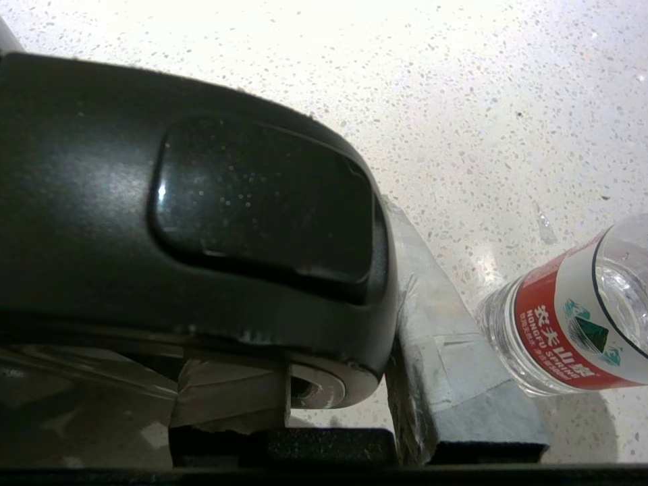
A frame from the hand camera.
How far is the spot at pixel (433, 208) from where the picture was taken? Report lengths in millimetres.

292 millimetres or so.

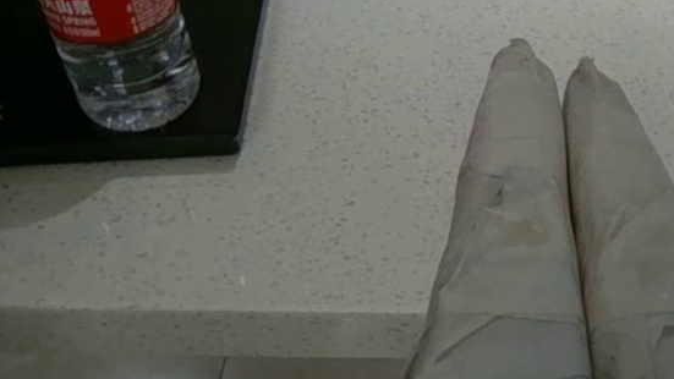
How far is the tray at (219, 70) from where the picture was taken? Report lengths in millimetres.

470 millimetres or so.

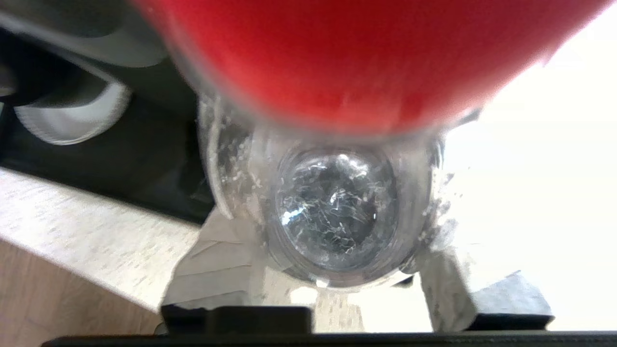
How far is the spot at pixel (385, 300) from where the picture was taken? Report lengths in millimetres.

208 millimetres or so.

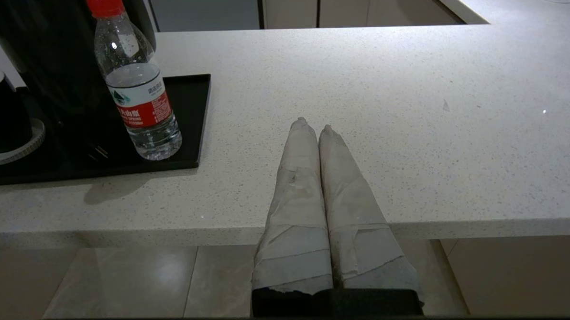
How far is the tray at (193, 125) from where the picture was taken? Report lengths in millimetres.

476 millimetres or so.

